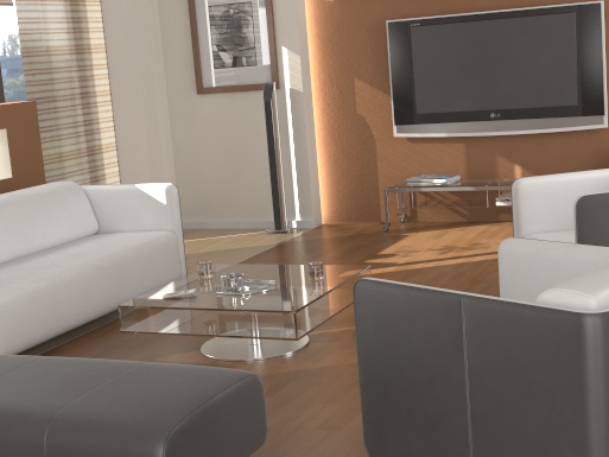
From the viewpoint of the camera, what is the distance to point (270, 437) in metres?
3.84

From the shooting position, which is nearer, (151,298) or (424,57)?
(151,298)

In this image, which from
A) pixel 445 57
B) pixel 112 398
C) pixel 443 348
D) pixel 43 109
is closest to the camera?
pixel 443 348

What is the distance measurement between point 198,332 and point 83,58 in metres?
3.55

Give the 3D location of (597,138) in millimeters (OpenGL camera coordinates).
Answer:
(2099, 646, -7546)

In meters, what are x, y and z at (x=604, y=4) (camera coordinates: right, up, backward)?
(2.10, 1.57, -7.36)

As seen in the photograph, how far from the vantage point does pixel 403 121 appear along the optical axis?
803 centimetres

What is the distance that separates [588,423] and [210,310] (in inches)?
87.2

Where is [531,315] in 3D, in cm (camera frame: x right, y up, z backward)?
(61, -23, -281)

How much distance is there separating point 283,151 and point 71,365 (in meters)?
4.76

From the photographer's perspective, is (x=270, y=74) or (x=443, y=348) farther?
(x=270, y=74)

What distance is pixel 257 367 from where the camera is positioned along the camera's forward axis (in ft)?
15.5

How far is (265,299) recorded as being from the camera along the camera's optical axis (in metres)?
4.70

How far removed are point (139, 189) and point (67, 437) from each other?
3359mm

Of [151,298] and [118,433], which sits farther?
[151,298]

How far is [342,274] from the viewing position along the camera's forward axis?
5086mm

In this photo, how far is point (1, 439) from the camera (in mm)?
3273

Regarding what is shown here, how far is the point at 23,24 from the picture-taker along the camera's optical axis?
276 inches

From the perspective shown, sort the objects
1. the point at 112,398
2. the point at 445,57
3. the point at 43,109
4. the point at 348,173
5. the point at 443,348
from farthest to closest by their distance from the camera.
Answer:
the point at 348,173, the point at 445,57, the point at 43,109, the point at 112,398, the point at 443,348

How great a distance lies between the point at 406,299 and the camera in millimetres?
3164

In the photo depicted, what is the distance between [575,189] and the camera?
210 inches

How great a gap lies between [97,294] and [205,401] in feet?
8.08

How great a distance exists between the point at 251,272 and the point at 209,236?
3.03 metres
